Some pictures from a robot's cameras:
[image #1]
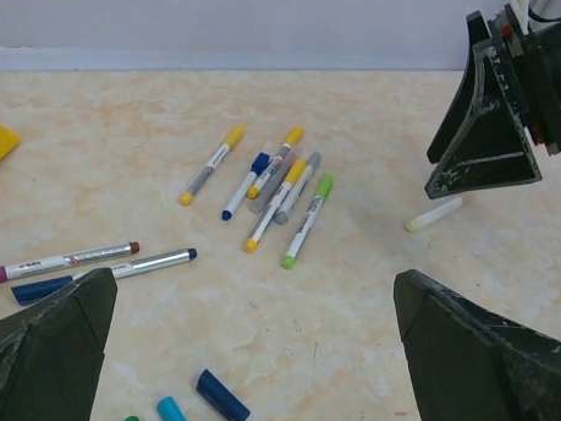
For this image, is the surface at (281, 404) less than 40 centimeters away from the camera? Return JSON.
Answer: {"answer": true}
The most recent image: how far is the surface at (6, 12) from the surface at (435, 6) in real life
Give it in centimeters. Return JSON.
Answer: {"answer_cm": 61.5}
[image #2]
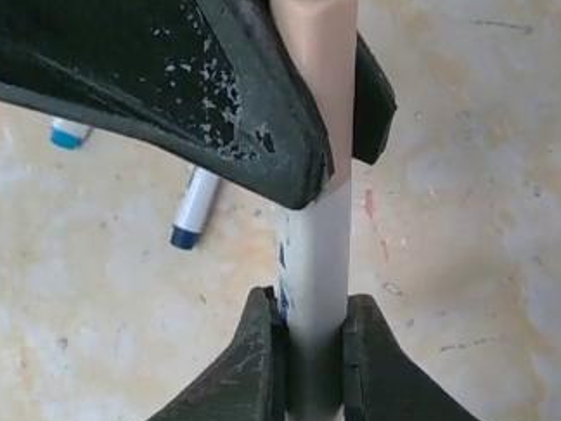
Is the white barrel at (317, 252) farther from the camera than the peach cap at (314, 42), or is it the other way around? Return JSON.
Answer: {"answer": "white barrel"}
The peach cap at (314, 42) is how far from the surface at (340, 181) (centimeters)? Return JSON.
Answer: {"answer_cm": 2.3}
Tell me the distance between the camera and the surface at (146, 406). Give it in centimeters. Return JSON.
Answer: {"answer_cm": 26.5}
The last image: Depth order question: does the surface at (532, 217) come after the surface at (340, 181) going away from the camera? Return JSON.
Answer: {"answer": true}
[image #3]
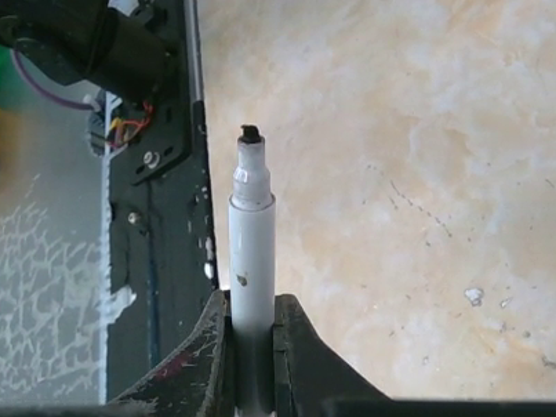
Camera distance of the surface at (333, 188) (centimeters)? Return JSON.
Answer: {"answer_cm": 32.7}
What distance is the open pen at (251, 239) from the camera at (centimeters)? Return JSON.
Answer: {"answer_cm": 10.6}
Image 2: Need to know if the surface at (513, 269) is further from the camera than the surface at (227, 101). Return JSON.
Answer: {"answer": true}
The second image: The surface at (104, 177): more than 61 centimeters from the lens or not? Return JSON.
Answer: {"answer": false}
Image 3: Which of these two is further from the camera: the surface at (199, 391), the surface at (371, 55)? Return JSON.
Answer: {"answer": "surface at (371, 55)"}
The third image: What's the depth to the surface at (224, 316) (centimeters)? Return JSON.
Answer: {"answer_cm": 11.9}
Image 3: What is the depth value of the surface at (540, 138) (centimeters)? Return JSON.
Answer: {"answer_cm": 25.5}
